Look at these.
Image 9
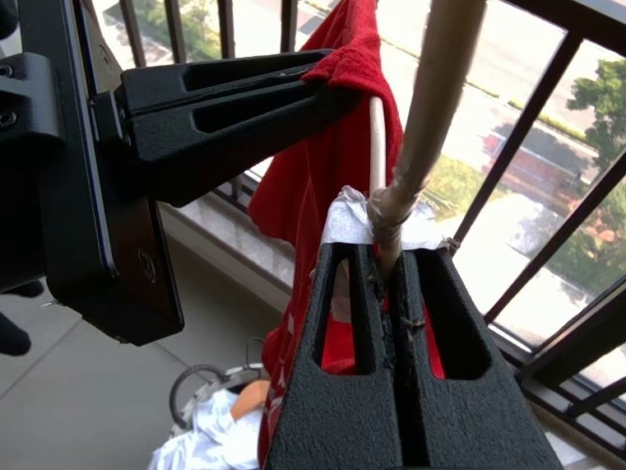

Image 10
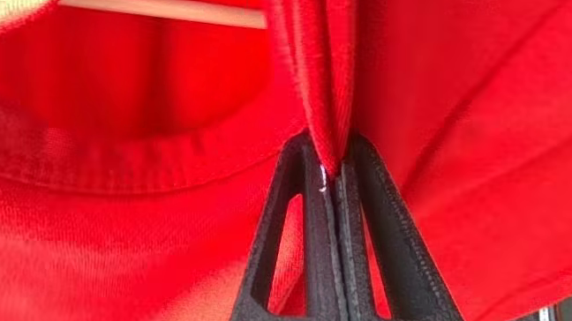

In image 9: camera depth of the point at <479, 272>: 979 millimetres.
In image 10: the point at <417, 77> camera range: 134 millimetres.
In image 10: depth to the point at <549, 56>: 138 millimetres.
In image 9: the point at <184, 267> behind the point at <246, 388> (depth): 397 millimetres.
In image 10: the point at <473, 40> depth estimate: 133 millimetres.
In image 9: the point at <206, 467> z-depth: 950 millimetres.
